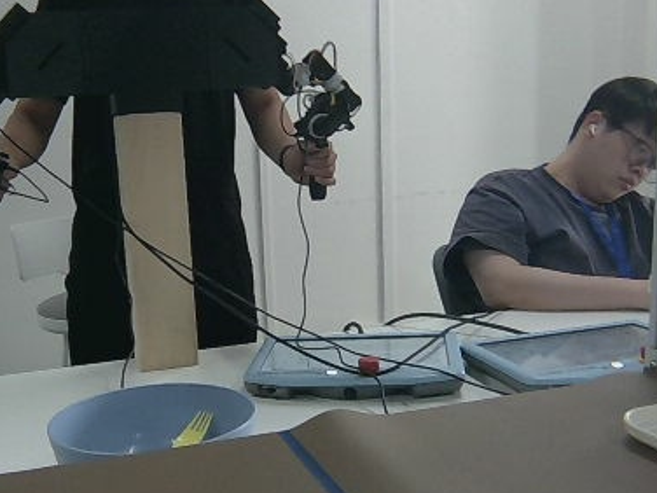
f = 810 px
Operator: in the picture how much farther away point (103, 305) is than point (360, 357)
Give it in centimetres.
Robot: 32.4
